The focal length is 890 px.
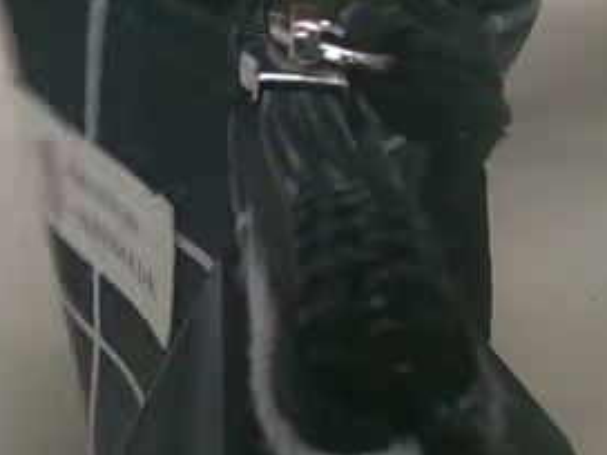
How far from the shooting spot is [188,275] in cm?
11.4

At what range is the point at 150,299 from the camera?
0.127m

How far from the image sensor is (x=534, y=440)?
0.071 meters

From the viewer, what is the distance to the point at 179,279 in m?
0.117

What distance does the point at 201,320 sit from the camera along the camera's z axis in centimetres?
7.5

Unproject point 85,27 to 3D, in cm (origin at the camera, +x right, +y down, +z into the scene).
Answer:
(-3.1, -2.8, 12.2)

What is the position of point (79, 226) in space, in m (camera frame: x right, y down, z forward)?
(-0.038, 0.000, 0.144)

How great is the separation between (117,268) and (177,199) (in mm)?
29

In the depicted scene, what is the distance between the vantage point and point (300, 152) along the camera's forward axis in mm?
68

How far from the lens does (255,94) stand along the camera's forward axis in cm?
7.6

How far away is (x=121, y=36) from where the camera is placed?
117 millimetres

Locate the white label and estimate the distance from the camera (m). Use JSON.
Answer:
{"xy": [114, 219], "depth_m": 0.131}
